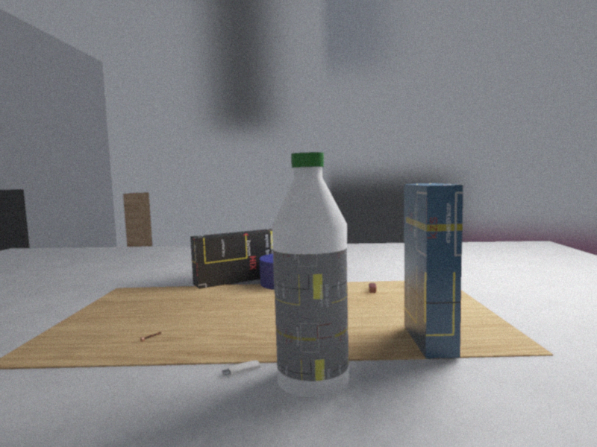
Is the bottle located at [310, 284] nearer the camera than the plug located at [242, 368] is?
Yes.
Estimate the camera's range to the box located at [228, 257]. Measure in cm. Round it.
75 centimeters.
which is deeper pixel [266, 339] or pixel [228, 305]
Pixel [228, 305].
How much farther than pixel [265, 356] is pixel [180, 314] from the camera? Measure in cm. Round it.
15 centimeters.
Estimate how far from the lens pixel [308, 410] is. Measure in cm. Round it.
34 centimeters.
